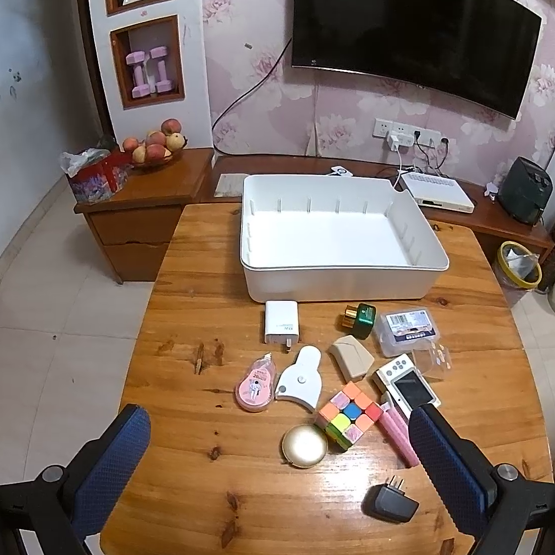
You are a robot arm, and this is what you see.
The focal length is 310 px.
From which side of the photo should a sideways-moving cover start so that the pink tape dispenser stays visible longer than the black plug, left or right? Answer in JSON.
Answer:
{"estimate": "right"}
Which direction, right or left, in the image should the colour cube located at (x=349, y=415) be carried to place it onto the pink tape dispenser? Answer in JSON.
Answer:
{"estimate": "left"}
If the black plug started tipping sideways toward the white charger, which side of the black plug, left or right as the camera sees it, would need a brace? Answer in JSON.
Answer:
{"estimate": "left"}
